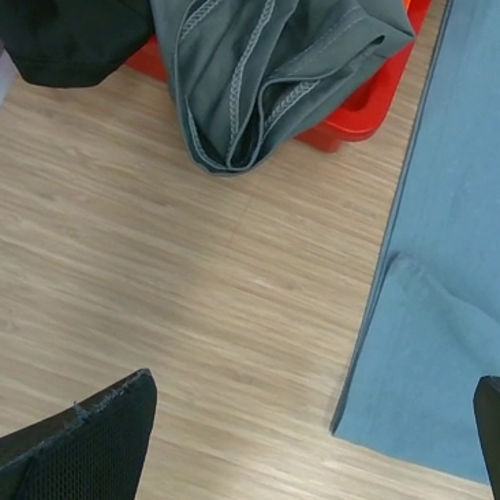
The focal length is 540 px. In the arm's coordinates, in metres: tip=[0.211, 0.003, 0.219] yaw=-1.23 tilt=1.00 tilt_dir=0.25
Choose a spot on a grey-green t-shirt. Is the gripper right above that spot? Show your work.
Grey-green t-shirt: pixel (262, 55)
Spot straight below the gripper: (277, 380)
Offset right in the image ≈ -0.016 m
Offset up in the image ≈ 0.161 m
Image right, in the arm's axes = (cos(yaw), sin(yaw)) = (cos(-1.23), sin(-1.23)) = (0.334, -0.942)
Image up, in the arm's axes = (-sin(yaw), cos(yaw)) = (0.942, 0.334)
Move = offset right * image right + offset up * image up = -0.016 * (0.334, -0.942) + 0.161 * (0.942, 0.334) = (0.146, 0.069) m
New position = tip + move = (0.211, 0.003) + (0.146, 0.069) = (0.357, 0.072) m
Length of the move = sqrt(0.146^2 + 0.069^2) = 0.161 m
Lined up (within 0.02 m)? 0.161 >= 0.02, so no
